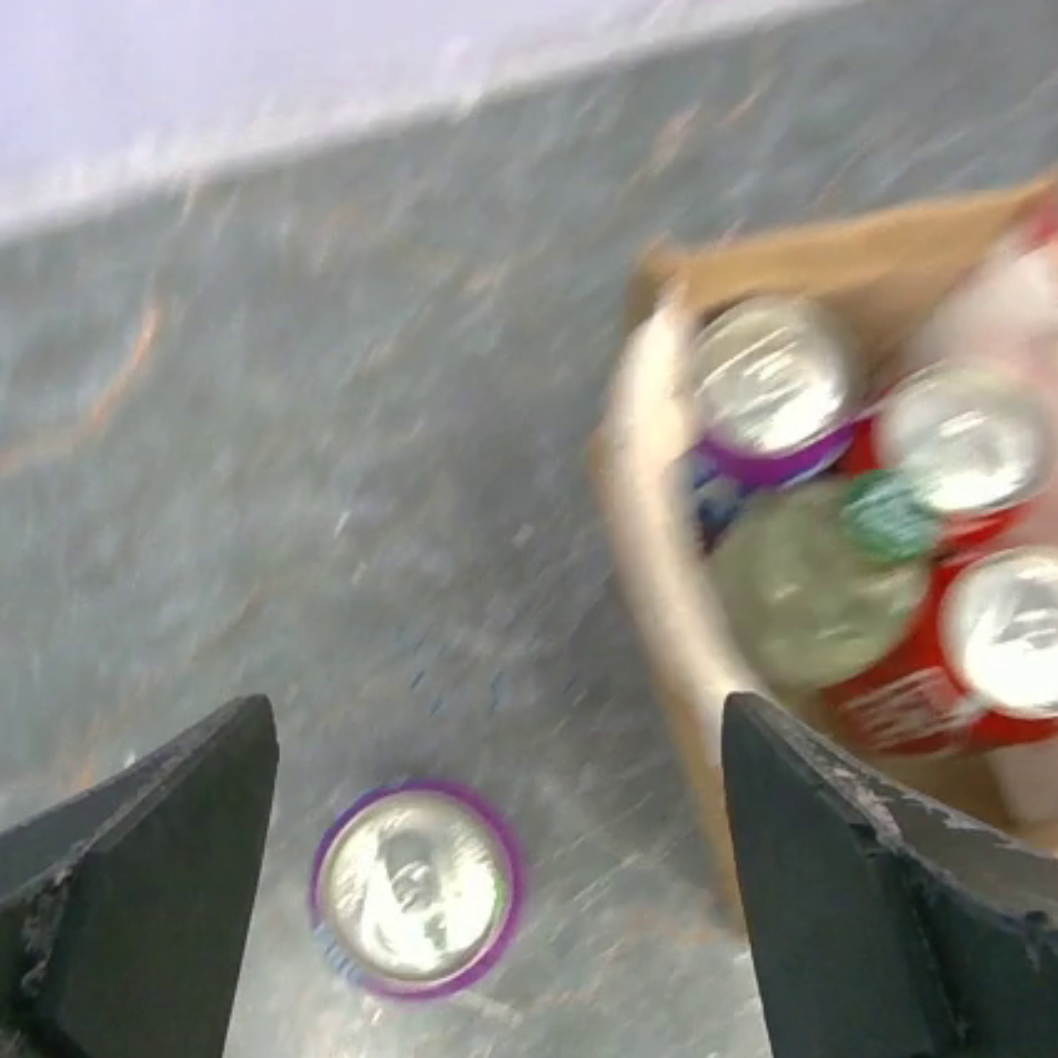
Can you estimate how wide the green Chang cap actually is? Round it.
1 inch.
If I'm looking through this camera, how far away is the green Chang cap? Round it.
10 inches.
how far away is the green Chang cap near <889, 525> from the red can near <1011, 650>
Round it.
3 inches.
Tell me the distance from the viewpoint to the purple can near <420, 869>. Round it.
11 inches.
